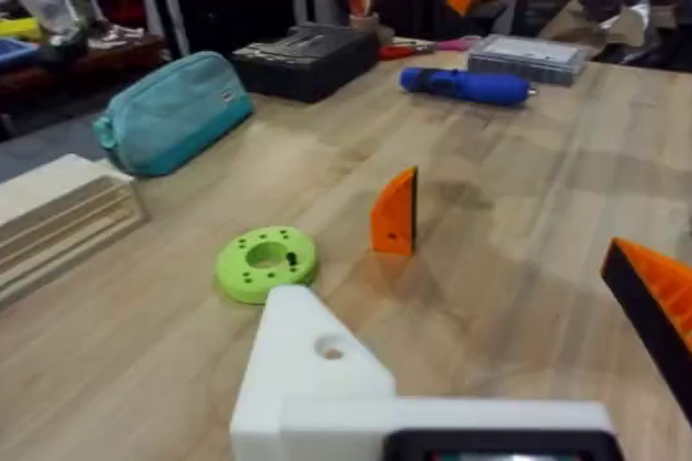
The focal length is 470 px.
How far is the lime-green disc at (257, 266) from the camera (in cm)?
40.2
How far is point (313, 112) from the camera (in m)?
0.718
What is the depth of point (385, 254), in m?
0.448
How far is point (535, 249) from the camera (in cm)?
45.0
